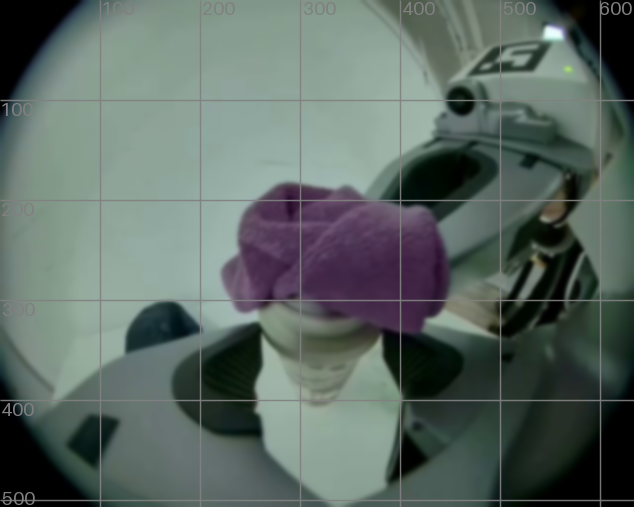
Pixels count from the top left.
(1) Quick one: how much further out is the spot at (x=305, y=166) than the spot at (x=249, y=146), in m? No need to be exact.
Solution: 0.10 m
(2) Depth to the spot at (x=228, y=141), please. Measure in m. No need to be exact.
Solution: 0.25 m
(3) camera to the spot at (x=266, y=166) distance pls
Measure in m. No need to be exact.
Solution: 0.32 m
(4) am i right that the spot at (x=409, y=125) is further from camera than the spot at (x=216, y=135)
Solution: yes
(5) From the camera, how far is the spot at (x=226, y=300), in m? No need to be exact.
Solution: 0.32 m
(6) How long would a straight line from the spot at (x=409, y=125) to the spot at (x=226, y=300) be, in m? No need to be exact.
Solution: 1.12 m
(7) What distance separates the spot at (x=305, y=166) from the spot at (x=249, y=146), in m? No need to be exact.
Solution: 0.15 m
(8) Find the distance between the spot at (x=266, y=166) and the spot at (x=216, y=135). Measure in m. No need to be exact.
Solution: 0.13 m
